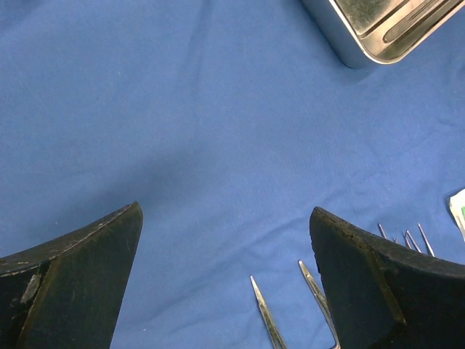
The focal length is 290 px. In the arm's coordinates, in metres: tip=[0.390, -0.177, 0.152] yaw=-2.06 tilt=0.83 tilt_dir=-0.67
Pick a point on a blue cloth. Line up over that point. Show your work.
Blue cloth: pixel (216, 114)
Spot straight below the gripper: (199, 187)
Offset right in the picture ≈ 0.016 m
Offset up in the picture ≈ 0.071 m
Picture right, in the arm's axes = (cos(yaw), sin(yaw)) = (cos(-2.06), sin(-2.06)) = (-0.470, -0.883)
Picture up, in the arm's axes = (-sin(yaw), cos(yaw)) = (0.883, -0.470)
Move = offset right × picture right + offset up × picture up = 0.016 × (-0.470, -0.883) + 0.071 × (0.883, -0.470) = (0.055, -0.047) m
New position = tip + move = (0.390, -0.177) + (0.055, -0.047) = (0.445, -0.224) m
Distance to move = √(0.055² + (-0.047)²) = 0.072 m
Lined up to begin with (within 0.02 m)? 0.072 ≥ 0.02, so no
